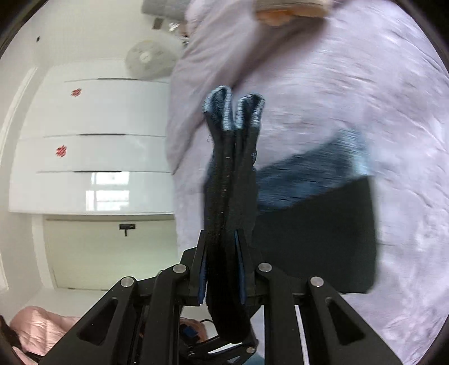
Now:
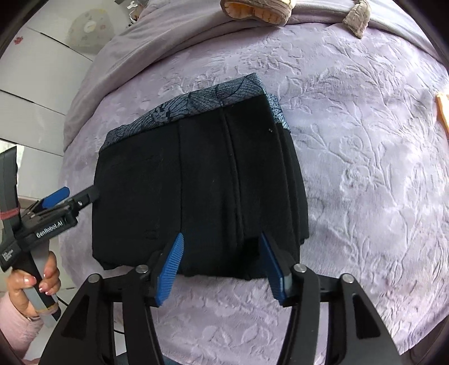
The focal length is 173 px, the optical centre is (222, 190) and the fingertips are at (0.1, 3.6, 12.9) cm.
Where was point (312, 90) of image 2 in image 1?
[390, 109]
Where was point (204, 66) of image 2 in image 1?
[279, 93]
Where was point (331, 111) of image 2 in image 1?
[414, 134]
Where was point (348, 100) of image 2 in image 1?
[428, 115]
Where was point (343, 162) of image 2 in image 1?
[424, 206]
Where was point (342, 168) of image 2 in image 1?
[422, 213]
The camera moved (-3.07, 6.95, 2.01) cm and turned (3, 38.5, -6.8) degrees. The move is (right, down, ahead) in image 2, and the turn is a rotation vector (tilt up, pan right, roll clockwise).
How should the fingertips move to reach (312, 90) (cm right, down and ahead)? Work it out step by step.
Match in image 1: (390, 109)
Lens distortion: too large to triangulate
Estimated depth ≈ 17.6 cm
Right of the camera ≈ 11.8 cm
Down from the camera ≈ -13.1 cm
Offset = (right, down, depth) − fingertips = (11.8, -13.1, 17.6) − (0.1, 3.6, 12.9) = (11.7, -16.7, 4.7) cm
Is that point where the fingertips would close? no
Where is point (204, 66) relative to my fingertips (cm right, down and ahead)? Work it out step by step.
Match in image 1: (279, 93)
Lens distortion: too large to triangulate
Estimated depth ≈ 23.5 cm
Right of the camera ≈ -3.0 cm
Down from the camera ≈ -21.0 cm
Offset = (right, down, depth) − fingertips = (-3.0, -21.0, 23.5) − (0.1, 3.6, 12.9) = (-3.1, -24.6, 10.6) cm
Is that point where the fingertips would close? no
